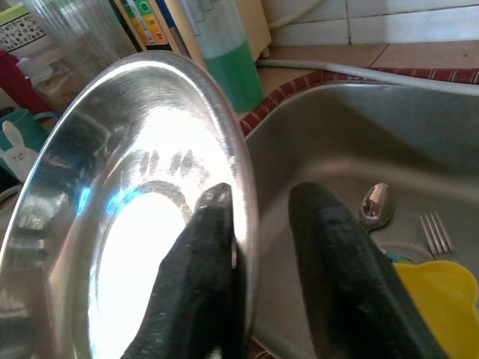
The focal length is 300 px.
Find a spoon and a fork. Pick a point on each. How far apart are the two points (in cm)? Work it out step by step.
Spoon: pixel (376, 204), depth ≈ 38.8 cm
Fork: pixel (438, 234), depth ≈ 34.3 cm
Difference across the image ≈ 5.9 cm
Depth difference = 38.8 - 34.3 = 4.5 cm
Total distance = √(difference across the image² + depth difference²) = √(5.9² + 4.5²) = 7.4 cm
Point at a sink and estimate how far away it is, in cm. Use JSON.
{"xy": [352, 160], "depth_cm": 43.2}
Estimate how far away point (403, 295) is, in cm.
6.2
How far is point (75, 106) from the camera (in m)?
0.17
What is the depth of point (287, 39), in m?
0.48
